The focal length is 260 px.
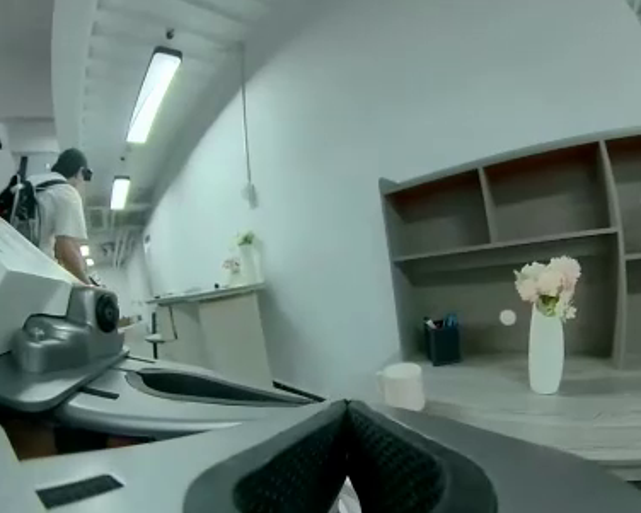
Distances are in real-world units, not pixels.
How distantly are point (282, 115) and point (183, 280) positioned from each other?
212.8 cm

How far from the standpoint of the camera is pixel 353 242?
1.061 m

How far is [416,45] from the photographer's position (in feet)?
2.562

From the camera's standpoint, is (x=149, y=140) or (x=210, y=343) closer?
(x=210, y=343)

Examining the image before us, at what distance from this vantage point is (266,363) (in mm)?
1205

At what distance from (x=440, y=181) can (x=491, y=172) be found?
0.150 metres

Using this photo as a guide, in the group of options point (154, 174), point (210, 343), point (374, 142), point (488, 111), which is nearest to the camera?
point (488, 111)

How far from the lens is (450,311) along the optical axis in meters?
0.769

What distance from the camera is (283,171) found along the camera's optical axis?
4.504ft

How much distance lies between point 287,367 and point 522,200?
4.662 ft

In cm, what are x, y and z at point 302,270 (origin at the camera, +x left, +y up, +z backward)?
(9.1, -6.8, -129.9)

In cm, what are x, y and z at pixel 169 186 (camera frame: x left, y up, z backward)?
(189.1, 88.8, -301.6)

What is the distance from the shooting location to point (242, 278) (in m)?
1.530

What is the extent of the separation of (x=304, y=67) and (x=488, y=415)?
1.623 meters

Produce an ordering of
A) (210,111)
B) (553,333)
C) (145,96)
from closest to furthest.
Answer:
(553,333)
(145,96)
(210,111)

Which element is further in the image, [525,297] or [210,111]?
[210,111]

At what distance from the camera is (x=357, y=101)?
1.000 m

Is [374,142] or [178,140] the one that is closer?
[374,142]

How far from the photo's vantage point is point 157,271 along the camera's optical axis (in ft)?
12.363

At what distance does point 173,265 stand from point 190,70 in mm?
2142

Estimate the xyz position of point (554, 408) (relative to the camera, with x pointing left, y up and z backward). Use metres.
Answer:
(-0.446, -0.288, -0.324)

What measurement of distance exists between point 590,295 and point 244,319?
1.290m

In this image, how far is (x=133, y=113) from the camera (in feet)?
5.818
